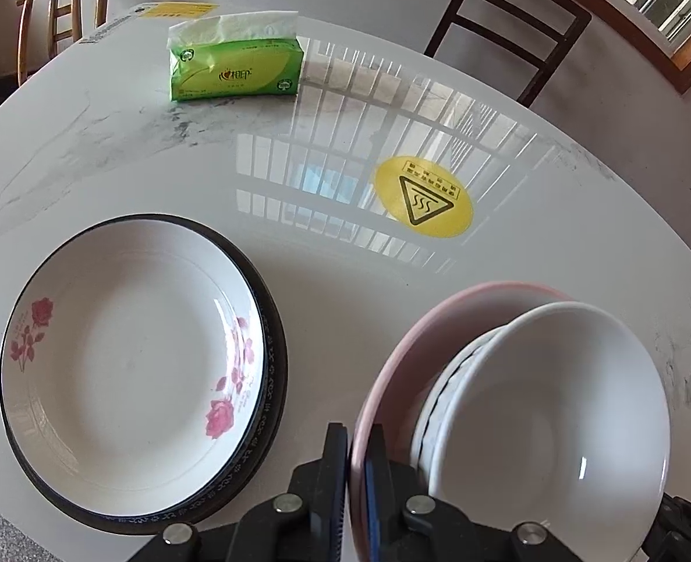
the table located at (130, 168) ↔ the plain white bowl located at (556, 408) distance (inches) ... 14.0
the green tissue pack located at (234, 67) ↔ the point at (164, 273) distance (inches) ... 8.8
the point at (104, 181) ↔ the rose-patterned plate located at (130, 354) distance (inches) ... 6.8
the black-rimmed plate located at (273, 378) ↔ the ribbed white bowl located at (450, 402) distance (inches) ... 4.7
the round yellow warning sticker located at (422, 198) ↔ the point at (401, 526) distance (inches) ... 11.6
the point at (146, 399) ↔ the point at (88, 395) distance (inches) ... 1.7
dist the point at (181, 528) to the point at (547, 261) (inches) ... 14.8
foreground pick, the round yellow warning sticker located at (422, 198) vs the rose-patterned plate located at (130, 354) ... rose-patterned plate
